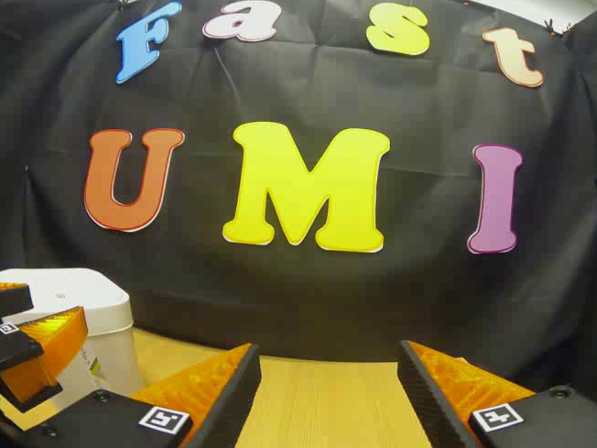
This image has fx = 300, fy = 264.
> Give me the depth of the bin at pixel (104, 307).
about 306 mm
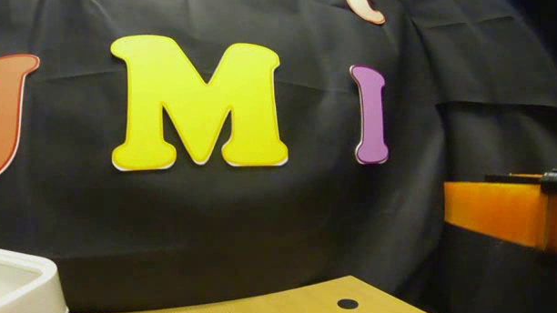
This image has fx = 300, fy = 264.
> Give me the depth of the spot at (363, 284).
about 698 mm
